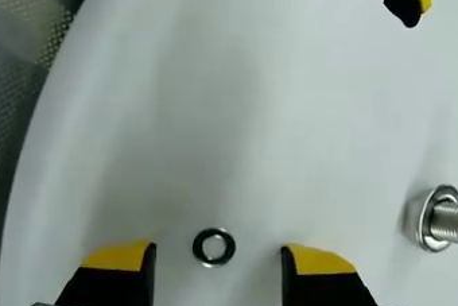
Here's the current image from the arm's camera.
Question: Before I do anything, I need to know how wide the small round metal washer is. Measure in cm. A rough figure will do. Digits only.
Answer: 2

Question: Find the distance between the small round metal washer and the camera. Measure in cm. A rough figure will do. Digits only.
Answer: 12

